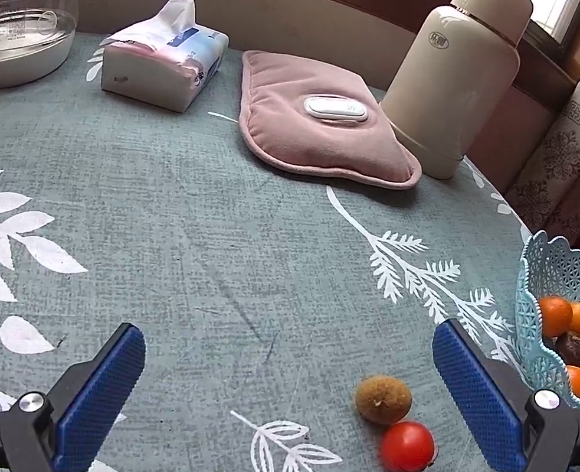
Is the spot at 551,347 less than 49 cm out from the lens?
Yes.
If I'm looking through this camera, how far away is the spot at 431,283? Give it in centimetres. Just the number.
25.8
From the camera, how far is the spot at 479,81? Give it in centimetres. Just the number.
32.4
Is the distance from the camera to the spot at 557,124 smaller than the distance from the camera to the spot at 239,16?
No.
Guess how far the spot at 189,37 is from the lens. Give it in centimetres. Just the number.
31.1
